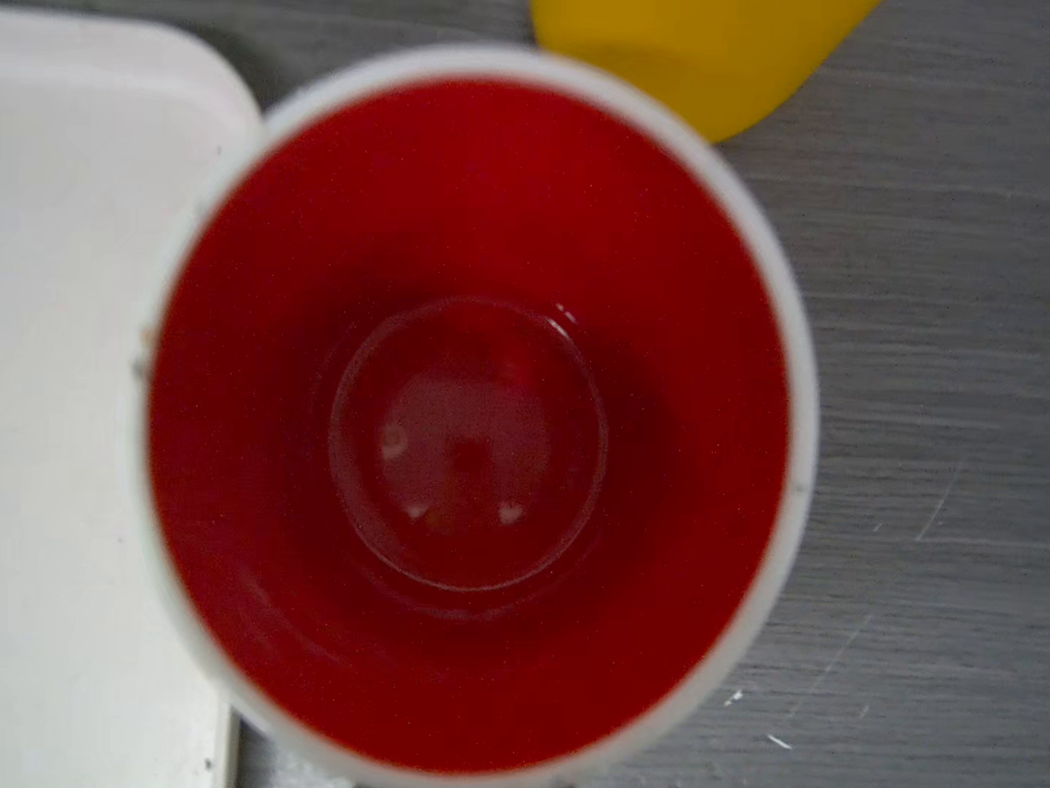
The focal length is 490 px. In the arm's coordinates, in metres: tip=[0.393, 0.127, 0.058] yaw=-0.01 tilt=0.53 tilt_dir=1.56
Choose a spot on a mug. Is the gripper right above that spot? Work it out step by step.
Mug: pixel (478, 402)
Going straight down, the gripper lands at: (492, 723)
Offset right in the picture ≈ -0.005 m
Offset up in the picture ≈ 0.062 m
Picture right, in the arm's axes = (cos(yaw), sin(yaw)) = (cos(-0.01), sin(-0.01)) = (1.000, -0.010)
Picture up, in the arm's axes = (-sin(yaw), cos(yaw)) = (0.010, 1.000)
Move = offset right × picture right + offset up × picture up = -0.005 × (1.000, -0.010) + 0.062 × (0.010, 1.000) = (-0.004, 0.062) m
Goal = tip + move = (0.393, 0.127) + (-0.004, 0.062) = (0.389, 0.189) m
Length of the move = √((-0.004)² + 0.062²) = 0.062 m
Lined up (within 0.02 m)? 0.062 ≥ 0.02, so no
